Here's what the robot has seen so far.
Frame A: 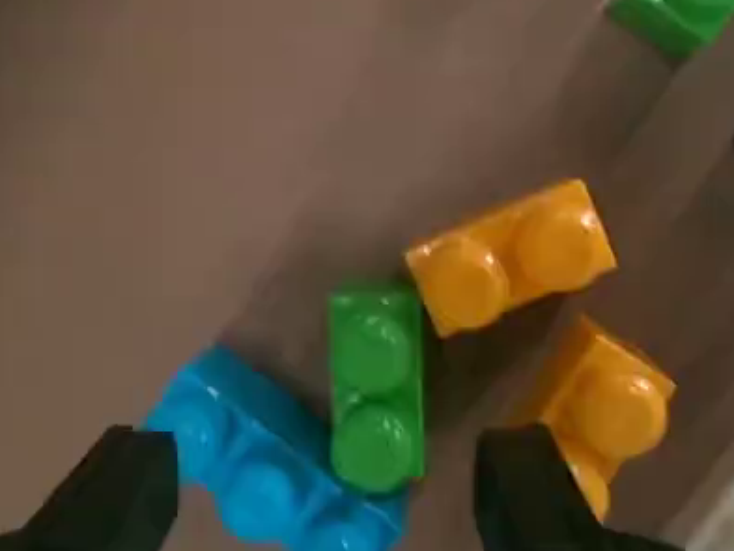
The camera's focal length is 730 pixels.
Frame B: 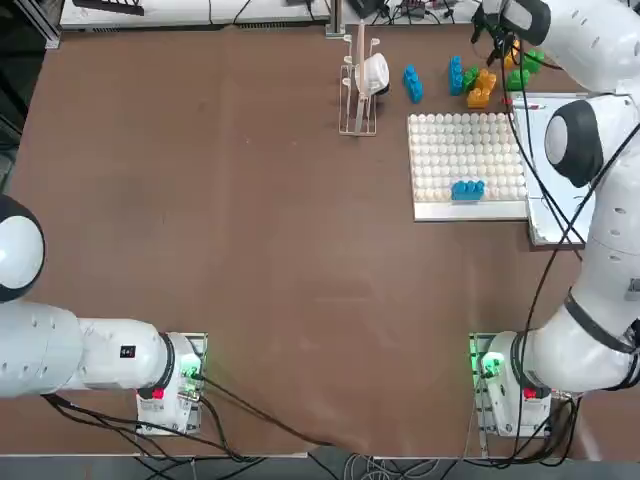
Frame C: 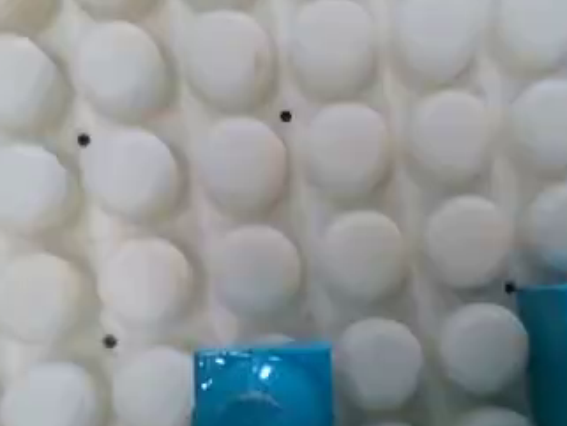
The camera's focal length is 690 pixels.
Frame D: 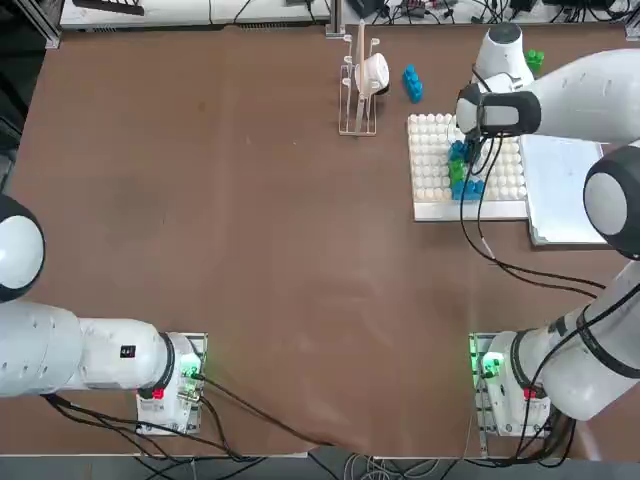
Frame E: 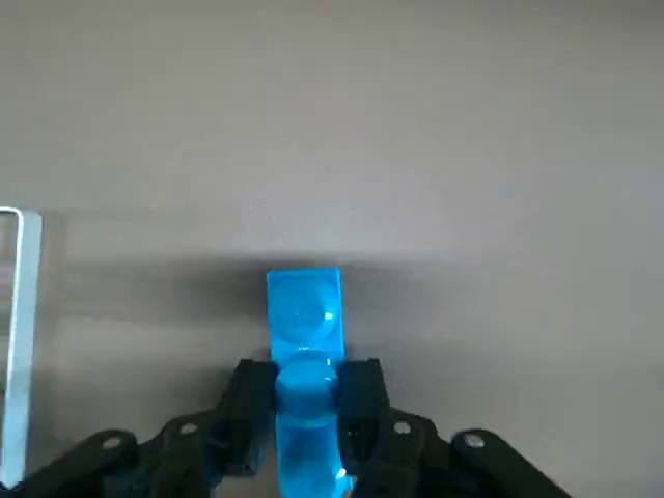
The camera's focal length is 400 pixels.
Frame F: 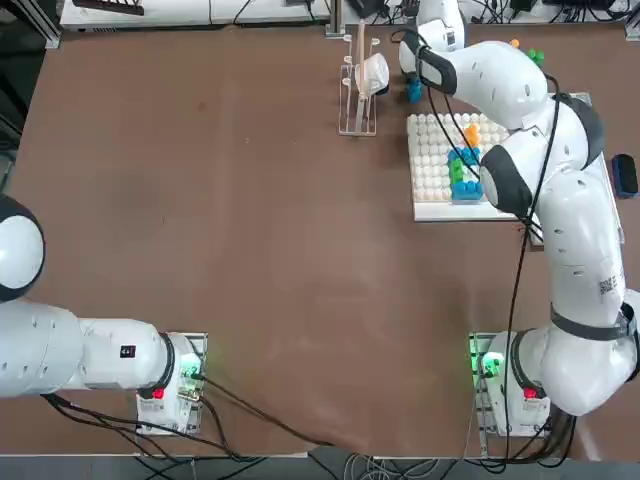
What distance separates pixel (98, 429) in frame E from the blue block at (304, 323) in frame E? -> 0.142 m
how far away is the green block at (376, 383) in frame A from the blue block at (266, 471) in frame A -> 0.047 m
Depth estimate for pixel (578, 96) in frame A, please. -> 0.259 m
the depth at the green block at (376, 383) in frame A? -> 0.228 m
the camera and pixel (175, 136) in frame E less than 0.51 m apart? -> yes
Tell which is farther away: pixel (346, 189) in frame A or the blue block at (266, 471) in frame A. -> pixel (346, 189) in frame A
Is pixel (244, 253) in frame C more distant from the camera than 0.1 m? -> yes
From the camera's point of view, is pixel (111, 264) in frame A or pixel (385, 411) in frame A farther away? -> pixel (111, 264) in frame A
